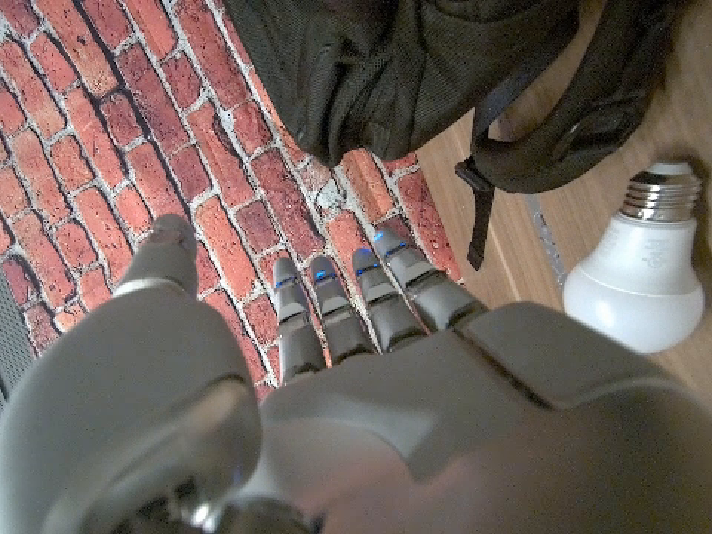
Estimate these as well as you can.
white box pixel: White box not visible
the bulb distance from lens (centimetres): 19.4
